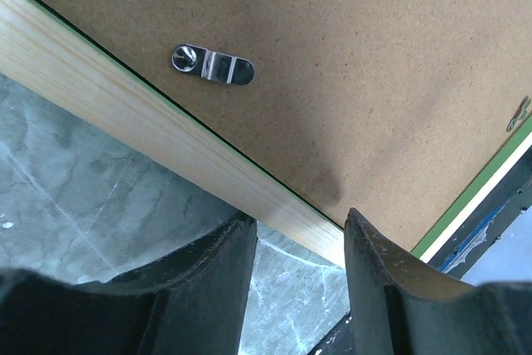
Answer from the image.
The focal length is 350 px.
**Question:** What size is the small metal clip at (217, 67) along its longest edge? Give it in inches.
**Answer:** ~0.9 in

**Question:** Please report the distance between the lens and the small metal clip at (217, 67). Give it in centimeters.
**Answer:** ~9.5 cm

